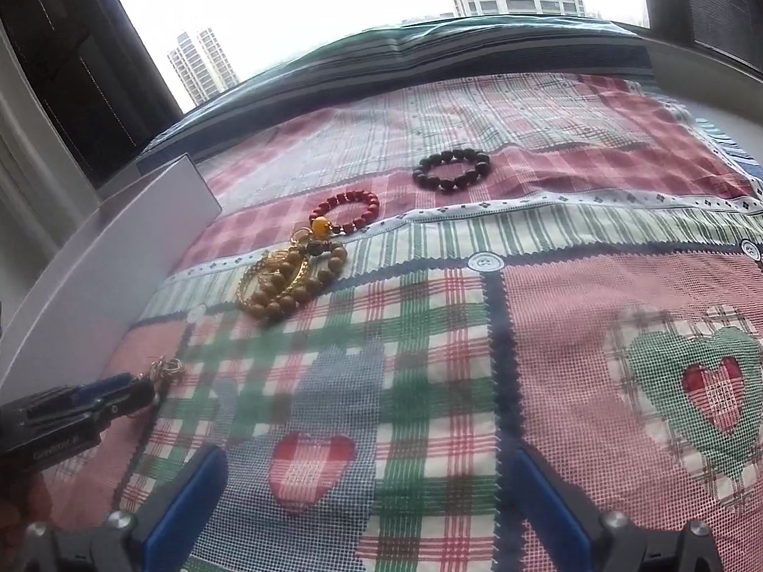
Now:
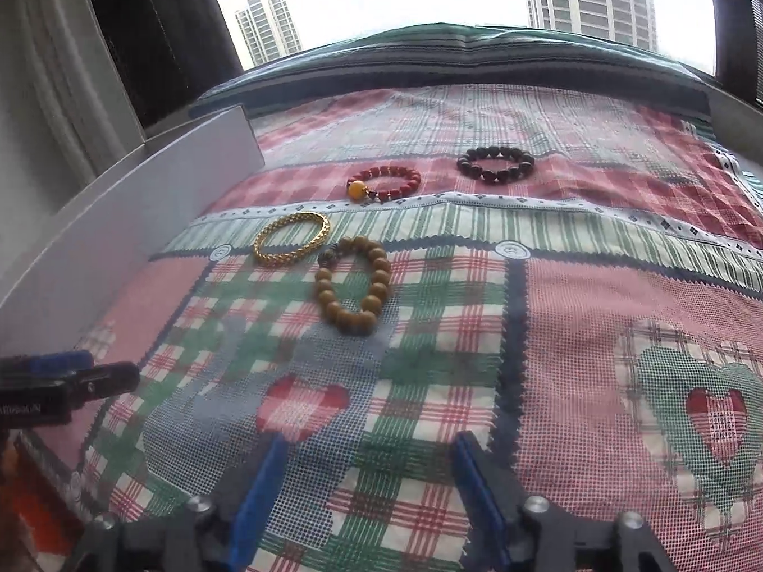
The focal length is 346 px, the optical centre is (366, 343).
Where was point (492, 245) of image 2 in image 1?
[465, 261]
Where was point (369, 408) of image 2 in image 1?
[376, 455]
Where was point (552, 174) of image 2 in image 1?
[510, 169]
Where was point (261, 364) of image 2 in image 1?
[262, 427]
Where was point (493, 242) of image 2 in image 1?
[465, 257]
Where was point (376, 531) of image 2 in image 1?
[407, 570]
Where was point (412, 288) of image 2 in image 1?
[394, 322]
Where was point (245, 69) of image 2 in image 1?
[185, 112]
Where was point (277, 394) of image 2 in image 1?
[284, 456]
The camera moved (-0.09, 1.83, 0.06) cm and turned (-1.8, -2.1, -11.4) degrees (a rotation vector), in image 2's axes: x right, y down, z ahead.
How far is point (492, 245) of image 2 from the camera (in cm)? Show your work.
In image 1: (465, 261)
Lens distortion: too large to triangulate
Estimated depth: about 21.0 cm
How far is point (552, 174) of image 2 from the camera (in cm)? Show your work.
In image 1: (510, 169)
Lens distortion: too large to triangulate
Estimated depth: about 24.7 cm
